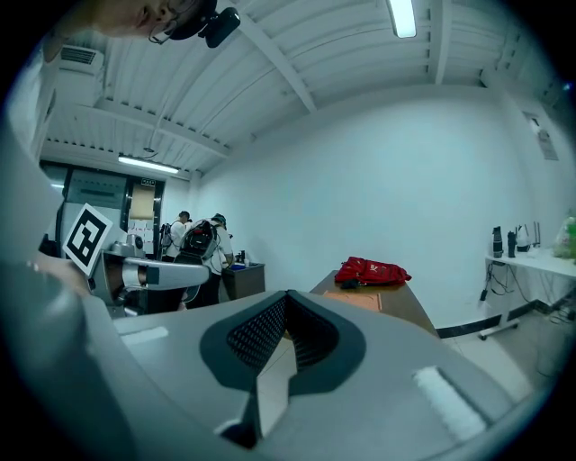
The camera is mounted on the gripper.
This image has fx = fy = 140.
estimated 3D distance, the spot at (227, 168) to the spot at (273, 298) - 9.0 feet
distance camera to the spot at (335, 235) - 4.2 feet
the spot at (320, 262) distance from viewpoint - 4.4 feet
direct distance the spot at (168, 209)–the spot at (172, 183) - 2.1 feet
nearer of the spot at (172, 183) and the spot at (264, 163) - the spot at (264, 163)
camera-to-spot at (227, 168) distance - 7.6 feet
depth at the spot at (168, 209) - 8.5 feet
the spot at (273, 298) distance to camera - 0.3 feet
